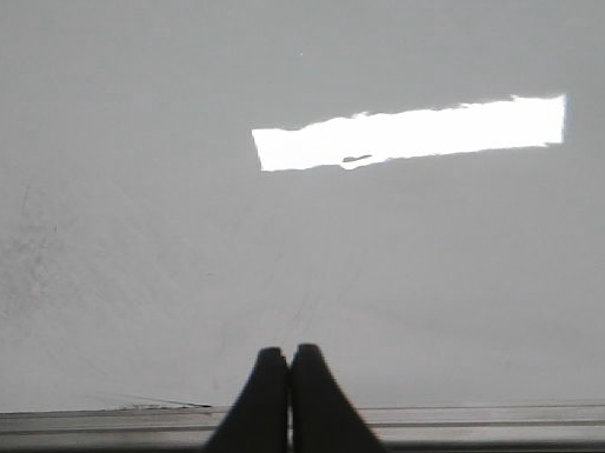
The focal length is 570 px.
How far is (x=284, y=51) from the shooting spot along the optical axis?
0.350 metres

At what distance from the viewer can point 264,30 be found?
356 mm

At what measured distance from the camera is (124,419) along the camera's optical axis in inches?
11.47

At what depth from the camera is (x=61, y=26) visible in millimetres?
381

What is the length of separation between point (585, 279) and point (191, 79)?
245mm

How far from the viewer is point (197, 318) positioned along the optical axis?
305 mm

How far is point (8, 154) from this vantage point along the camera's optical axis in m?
0.358

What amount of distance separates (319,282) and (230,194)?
0.073 meters

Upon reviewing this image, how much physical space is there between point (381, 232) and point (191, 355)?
0.119 m

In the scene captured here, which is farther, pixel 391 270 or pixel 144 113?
pixel 144 113

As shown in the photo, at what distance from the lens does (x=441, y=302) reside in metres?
0.287

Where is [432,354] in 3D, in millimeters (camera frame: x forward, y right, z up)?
(280, 63, -62)

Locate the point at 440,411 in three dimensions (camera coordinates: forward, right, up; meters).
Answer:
(0.271, 0.064, -0.086)

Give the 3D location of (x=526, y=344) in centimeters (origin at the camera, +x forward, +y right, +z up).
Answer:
(27.5, 10.5, -5.5)

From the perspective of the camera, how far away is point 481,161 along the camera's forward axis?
0.308 m

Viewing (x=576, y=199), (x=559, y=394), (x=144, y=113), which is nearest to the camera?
(x=559, y=394)

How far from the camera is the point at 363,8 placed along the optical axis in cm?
34.9

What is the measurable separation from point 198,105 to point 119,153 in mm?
56

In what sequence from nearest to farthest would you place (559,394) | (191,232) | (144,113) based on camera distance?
(559,394)
(191,232)
(144,113)

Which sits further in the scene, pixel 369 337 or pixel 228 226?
pixel 228 226

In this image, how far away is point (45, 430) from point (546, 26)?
0.345 meters

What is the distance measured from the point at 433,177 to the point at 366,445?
0.810 ft

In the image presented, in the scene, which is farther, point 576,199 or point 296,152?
point 296,152
